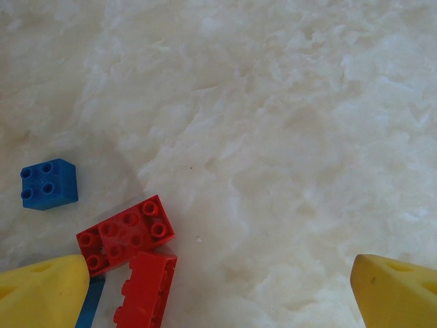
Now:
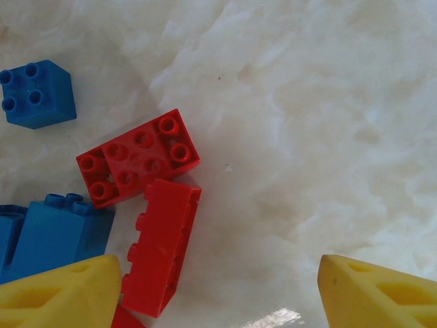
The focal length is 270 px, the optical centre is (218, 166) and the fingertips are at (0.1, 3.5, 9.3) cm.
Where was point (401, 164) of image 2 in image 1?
[333, 232]
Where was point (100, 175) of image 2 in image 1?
[95, 249]
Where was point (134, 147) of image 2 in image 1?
[123, 225]
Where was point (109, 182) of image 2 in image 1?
[102, 254]
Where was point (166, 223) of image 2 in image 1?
[145, 288]
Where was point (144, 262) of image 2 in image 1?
[127, 322]
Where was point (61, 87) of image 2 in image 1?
[68, 178]
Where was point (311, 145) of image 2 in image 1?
[263, 219]
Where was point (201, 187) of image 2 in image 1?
[177, 256]
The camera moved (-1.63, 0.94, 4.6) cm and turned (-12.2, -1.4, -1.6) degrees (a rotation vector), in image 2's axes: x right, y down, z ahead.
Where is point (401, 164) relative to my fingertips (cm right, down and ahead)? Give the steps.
Match in image 1: (333, 232)
Lens distortion: small
Without the rotation = (333, 232) rotated by (12.2, 1.4, 1.6) degrees = (336, 177)
Shift in x = 336 - 401 = -65 px
Pixels from centre = 336 - 218 = 118 px
Depth = (focal length * move right - pixels from centre * move ahead) / shift = (270 * (-1.63) - 118 * 4.6) / (-65) = (-440.1 - 542.8) / (-65) = -982.9 / (-65) = 15.1 cm
Right of the camera: about 10.4 cm
Down from the camera: about -0.1 cm
Offset = (right, down, depth) - fingertips = (10.4, -0.1, 15.1) - (0.1, 3.5, 9.3) = (10.3, -3.6, 5.8) cm
Would the fingertips close on that exact spot? no
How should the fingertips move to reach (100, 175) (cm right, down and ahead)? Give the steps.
Match in image 1: (95, 249)
Lens distortion: small, but the point shifts too little to triangulate reliably
Depth: about 14.8 cm
Right of the camera = (x - centre x) * depth / focal length = (100 - 218) * 14.8 / 270 = -6.5 cm
Down from the camera = (y - centre y) * depth / focal length = (175 - 166) * 14.8 / 270 = 0.5 cm
Offset = (right, down, depth) - fingertips = (-6.5, 0.5, 14.8) - (0.1, 3.5, 9.3) = (-6.6, -3.0, 5.5) cm
Would the fingertips close on that exact spot? no
